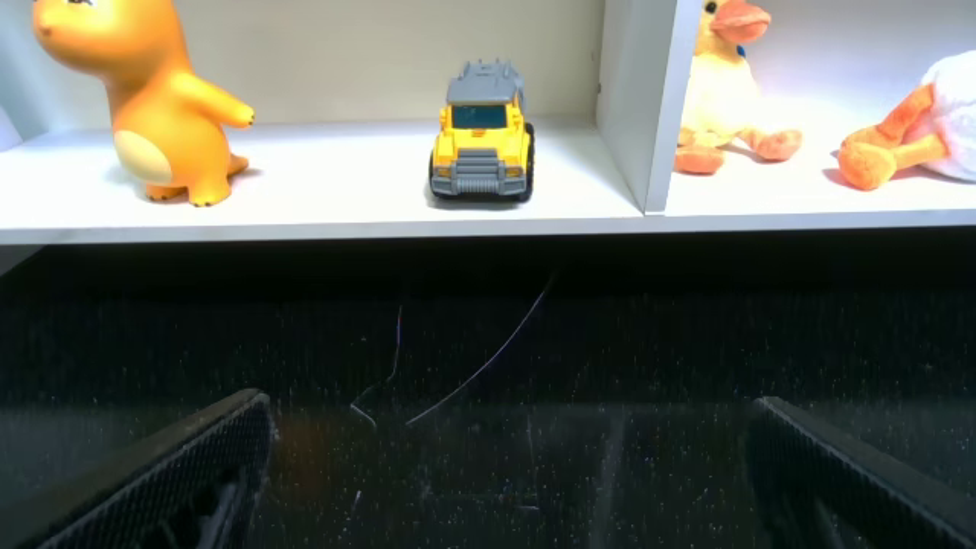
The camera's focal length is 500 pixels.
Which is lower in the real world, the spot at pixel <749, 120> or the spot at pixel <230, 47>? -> spot at pixel <749, 120>
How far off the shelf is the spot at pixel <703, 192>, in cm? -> 0.0
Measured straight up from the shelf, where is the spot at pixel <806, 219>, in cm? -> 0.0
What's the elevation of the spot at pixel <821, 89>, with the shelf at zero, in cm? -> 2.1
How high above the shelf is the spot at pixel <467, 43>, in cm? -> 6.2
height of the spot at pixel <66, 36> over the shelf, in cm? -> 10.7
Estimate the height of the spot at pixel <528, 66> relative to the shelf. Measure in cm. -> 4.1
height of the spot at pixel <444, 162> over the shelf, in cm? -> 3.1
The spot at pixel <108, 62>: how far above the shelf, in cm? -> 9.3
